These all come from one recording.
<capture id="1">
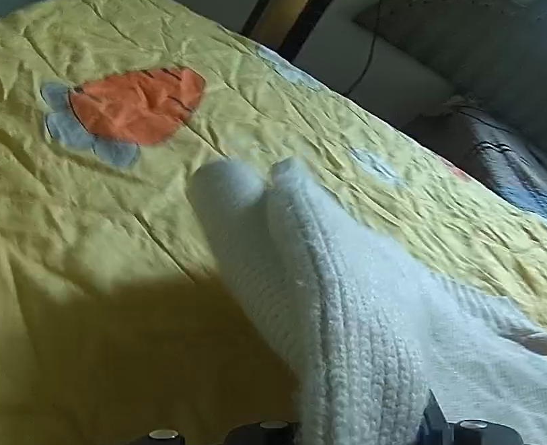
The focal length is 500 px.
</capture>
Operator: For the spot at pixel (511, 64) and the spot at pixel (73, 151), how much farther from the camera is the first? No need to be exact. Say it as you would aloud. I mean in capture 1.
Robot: one thousand seventy-one millimetres
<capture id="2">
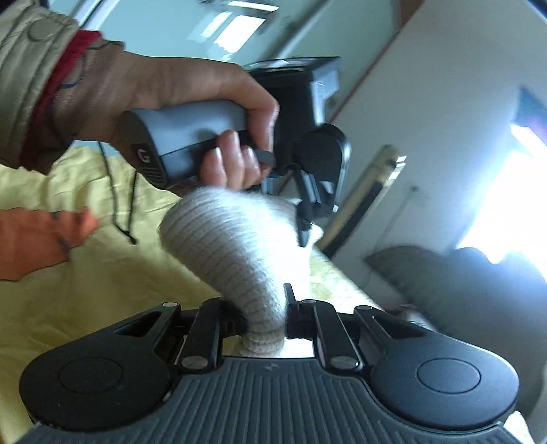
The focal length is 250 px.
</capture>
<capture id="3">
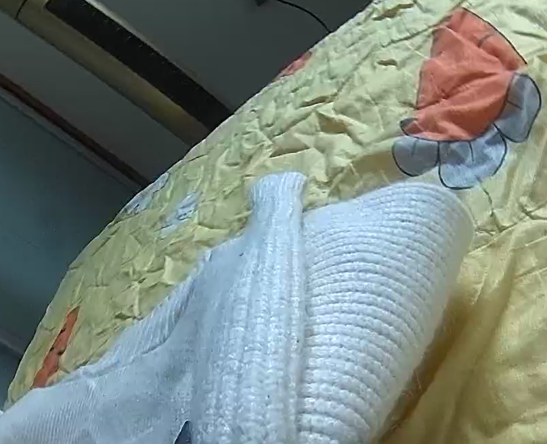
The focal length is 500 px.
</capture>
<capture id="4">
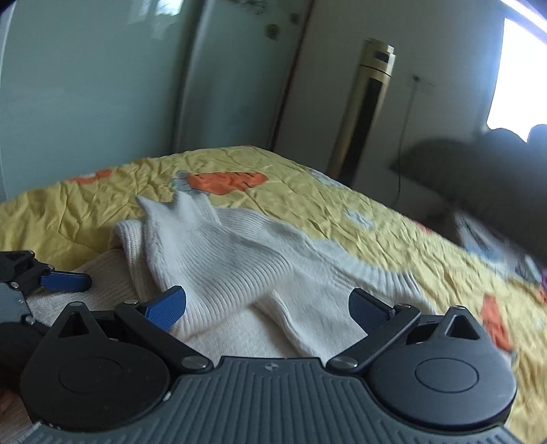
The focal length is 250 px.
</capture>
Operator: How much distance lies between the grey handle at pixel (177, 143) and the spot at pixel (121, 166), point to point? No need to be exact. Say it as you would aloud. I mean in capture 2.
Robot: three hundred seventy-four millimetres
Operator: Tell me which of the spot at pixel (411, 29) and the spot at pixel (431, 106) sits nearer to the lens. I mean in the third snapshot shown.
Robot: the spot at pixel (431, 106)
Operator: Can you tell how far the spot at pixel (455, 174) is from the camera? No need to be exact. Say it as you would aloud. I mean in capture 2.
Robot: one thousand three hundred four millimetres
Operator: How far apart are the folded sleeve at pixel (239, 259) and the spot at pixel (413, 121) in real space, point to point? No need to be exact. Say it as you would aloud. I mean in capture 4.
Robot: one thousand three hundred forty-eight millimetres
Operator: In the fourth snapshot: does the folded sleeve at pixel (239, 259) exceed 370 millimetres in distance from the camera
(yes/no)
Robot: no
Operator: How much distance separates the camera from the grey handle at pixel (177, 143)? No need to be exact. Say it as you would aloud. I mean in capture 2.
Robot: one hundred twenty-one millimetres
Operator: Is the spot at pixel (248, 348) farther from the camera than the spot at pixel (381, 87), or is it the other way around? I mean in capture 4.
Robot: the spot at pixel (381, 87)
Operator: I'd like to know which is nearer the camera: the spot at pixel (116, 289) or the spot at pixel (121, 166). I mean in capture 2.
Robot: the spot at pixel (116, 289)
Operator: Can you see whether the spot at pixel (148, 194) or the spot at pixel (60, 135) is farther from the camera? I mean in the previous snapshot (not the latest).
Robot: the spot at pixel (60, 135)
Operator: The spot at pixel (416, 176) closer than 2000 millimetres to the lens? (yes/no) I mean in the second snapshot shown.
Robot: yes
